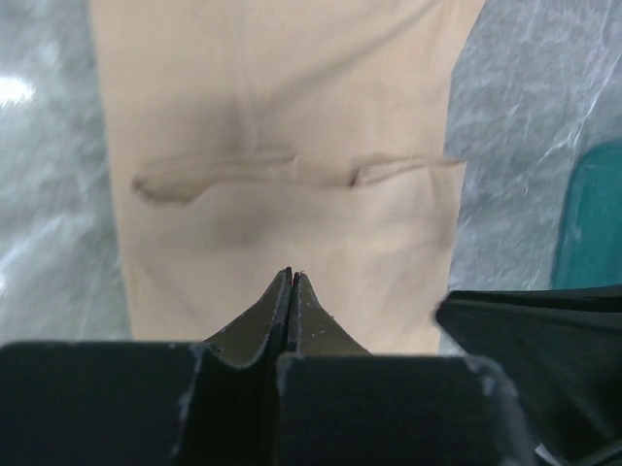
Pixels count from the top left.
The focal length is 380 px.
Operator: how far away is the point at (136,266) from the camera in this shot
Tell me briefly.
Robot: 7.9 inches.
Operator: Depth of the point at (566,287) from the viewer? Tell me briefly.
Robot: I'd say 17.8 inches.
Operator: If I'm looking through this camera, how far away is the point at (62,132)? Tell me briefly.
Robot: Maybe 6.7 inches.
